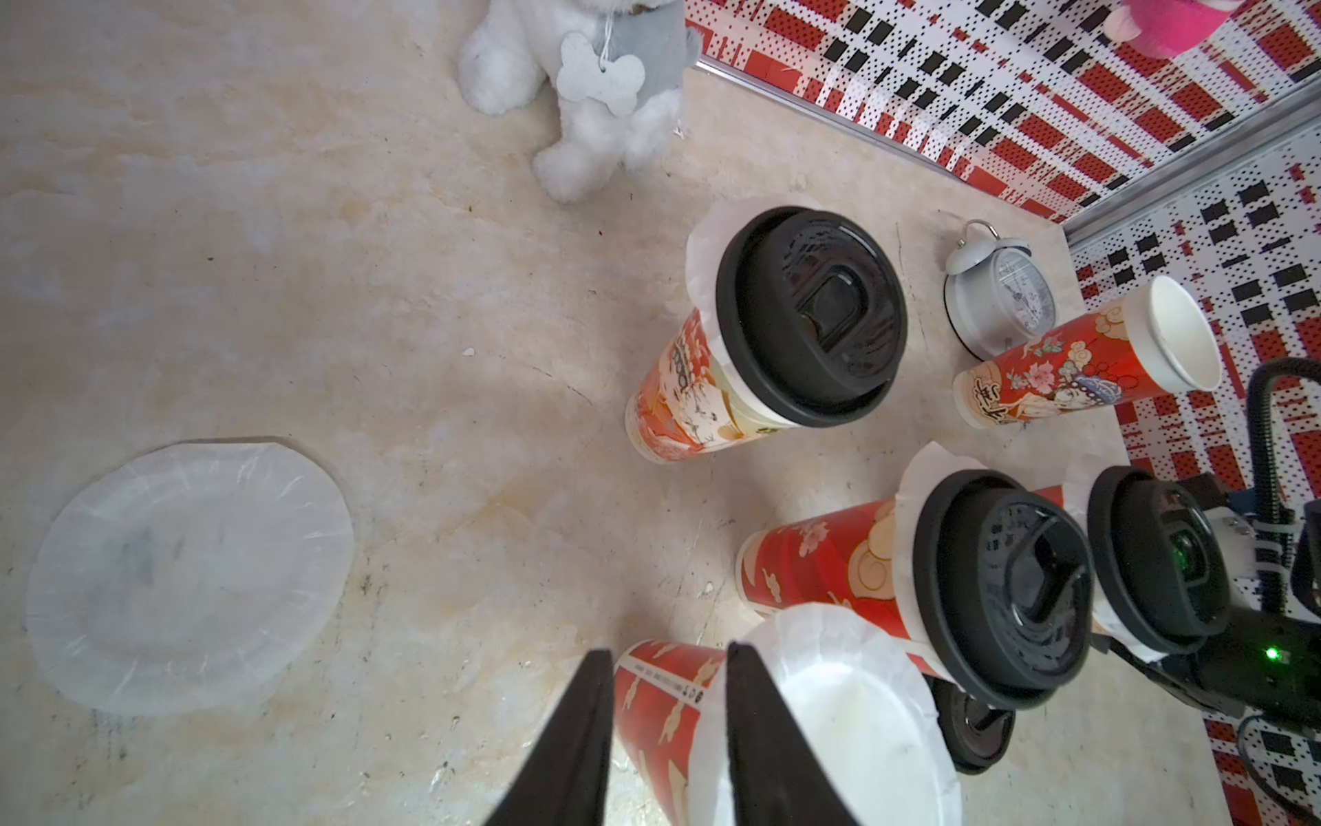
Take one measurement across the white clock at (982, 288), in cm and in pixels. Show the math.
Actual size ≈ 11.3 cm
Endpoints: (945, 304), (1036, 266)
Size in the image = √((1036 - 945)² + (304 - 266)²) = 99 px
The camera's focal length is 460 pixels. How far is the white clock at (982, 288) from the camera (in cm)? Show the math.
Distance from the camera = focal length × actual size / size in the image = 460 × 11.3 / 99 = 52.5 cm
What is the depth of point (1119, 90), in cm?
55.0
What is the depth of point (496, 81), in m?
0.339
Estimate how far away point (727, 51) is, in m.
0.520
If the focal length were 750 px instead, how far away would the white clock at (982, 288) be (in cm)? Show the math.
Distance from the camera = focal length × actual size / size in the image = 750 × 11.3 / 99 = 85.6 cm
